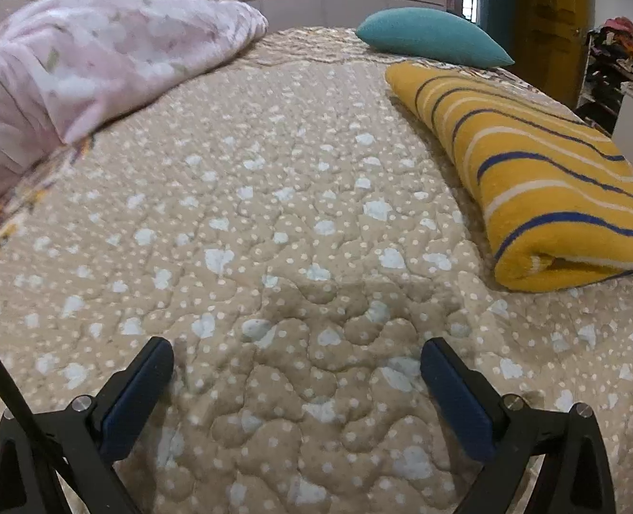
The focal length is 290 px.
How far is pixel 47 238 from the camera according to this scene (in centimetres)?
16.6

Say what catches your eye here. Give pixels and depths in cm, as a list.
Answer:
- teal pillow (430, 36): 54.2 cm

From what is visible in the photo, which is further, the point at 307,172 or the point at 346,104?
the point at 346,104

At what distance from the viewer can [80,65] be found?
0.880 feet

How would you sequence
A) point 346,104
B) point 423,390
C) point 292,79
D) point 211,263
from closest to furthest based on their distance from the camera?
point 423,390, point 211,263, point 346,104, point 292,79

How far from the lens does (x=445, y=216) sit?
0.550 feet

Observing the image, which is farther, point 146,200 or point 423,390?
point 146,200

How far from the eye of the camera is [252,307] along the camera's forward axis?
0.131m

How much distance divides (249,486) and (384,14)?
3.006 feet

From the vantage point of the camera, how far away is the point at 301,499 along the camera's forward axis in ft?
0.241

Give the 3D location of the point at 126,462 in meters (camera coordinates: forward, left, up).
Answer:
(0.075, 0.072, -0.081)

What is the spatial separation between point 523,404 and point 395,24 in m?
0.804

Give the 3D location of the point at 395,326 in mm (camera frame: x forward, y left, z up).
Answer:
(122, -34, -30)

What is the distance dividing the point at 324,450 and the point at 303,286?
0.075 m

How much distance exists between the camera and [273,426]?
0.306 feet

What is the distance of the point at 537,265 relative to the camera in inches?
4.08

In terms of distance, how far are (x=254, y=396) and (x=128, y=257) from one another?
11.8 centimetres

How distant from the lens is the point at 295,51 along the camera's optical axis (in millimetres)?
658
